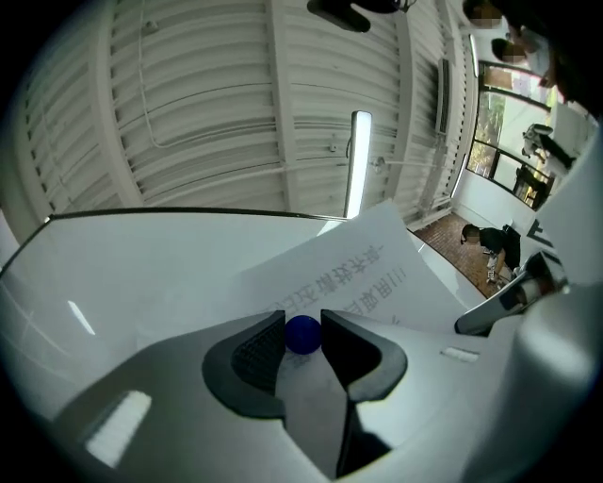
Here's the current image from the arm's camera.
Q1. How far apart, point to point, are pixel (428, 216) and the blue magnet at (301, 335)?
A1. about 416.2 centimetres

Q2. At what distance from the camera does pixel (350, 157) appear?
A2. about 111.9 centimetres

Q3. Distance of the blue magnet at (301, 335) from the lens?
A3. about 9.0 centimetres

Q4. distance camera pixel (296, 240)
A4. about 21.4 centimetres

Q5. Of pixel (385, 152) and pixel (219, 179), which one is farther from the camera?
A5. pixel (385, 152)

Q6. What distance separates pixel (428, 216) from the camera?
A6. about 278.0 centimetres

Q7. How far is pixel (298, 336) from me, looking through this camera?
A7. about 9.0 centimetres

Q8. Pixel (296, 240) to pixel (350, 157), how far?
A8. about 125.2 centimetres

